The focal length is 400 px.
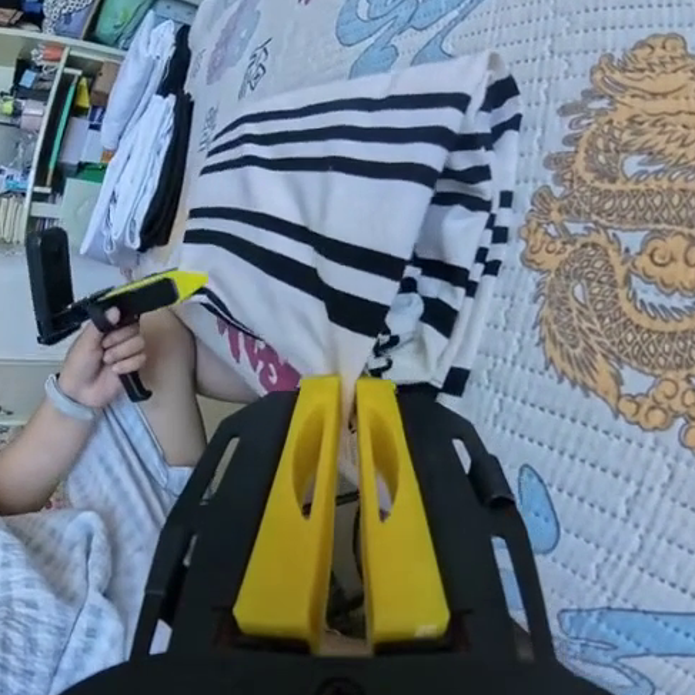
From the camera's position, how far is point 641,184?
151mm

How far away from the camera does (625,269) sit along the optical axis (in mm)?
158

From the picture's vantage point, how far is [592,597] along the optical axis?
14.2cm

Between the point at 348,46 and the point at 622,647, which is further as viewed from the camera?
the point at 348,46

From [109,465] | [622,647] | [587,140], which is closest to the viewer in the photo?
[622,647]

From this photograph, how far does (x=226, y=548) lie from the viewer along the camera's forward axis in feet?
0.219

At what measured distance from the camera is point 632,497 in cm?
14.0

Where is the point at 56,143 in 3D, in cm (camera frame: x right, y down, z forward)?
(-196.5, -144.5, 215.1)

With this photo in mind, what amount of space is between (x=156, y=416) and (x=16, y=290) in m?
2.710

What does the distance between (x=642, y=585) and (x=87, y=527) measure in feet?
1.689

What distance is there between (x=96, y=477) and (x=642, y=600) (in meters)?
0.581

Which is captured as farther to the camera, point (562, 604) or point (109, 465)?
point (109, 465)

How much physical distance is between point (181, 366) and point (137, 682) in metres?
0.634

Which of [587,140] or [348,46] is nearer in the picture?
[587,140]

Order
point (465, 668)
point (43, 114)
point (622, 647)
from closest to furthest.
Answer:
1. point (465, 668)
2. point (622, 647)
3. point (43, 114)

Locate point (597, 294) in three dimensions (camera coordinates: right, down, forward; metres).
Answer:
(0.117, -0.027, 0.168)

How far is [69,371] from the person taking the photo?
1.334 ft

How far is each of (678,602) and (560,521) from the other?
0.069 meters

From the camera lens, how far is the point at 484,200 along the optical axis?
8.02 inches

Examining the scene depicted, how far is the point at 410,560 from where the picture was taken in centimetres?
6.5

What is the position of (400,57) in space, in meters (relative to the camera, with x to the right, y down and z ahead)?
(0.041, -0.230, 0.275)

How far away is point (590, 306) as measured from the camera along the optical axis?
0.170 metres

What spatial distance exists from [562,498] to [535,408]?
4.6 centimetres
